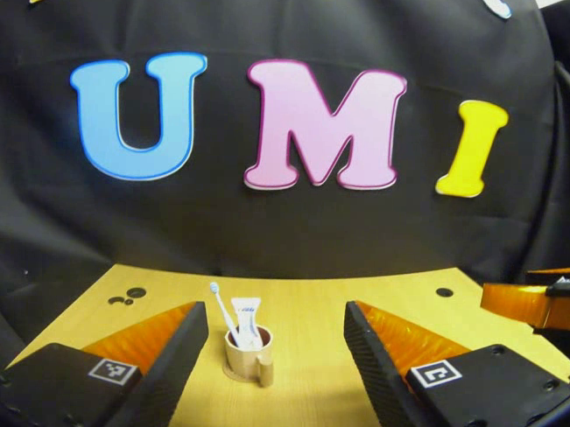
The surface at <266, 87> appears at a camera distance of 50.2 cm.
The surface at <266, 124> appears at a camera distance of 53.7 cm.
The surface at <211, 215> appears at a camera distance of 62.9 cm.
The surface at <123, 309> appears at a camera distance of 54.4 cm.
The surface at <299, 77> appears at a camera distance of 49.8 cm.
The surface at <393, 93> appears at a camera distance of 52.3 cm.
